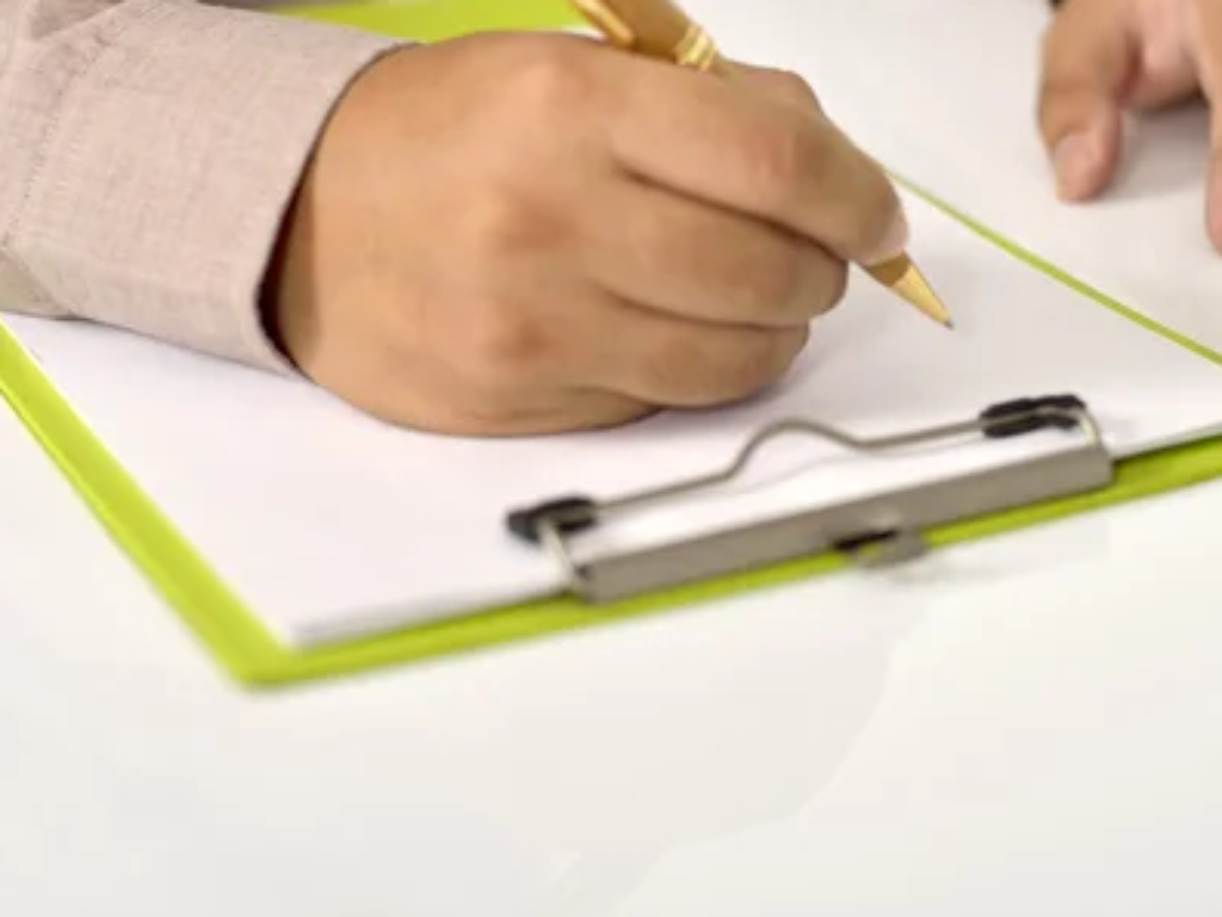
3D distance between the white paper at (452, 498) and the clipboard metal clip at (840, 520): 71 millimetres
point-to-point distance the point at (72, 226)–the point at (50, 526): 74 millimetres
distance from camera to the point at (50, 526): 602 millimetres
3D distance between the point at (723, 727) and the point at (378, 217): 129 millimetres
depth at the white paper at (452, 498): 594 millimetres
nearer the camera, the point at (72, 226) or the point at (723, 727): the point at (723, 727)
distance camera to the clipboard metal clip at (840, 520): 593 millimetres
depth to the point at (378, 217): 616 millimetres
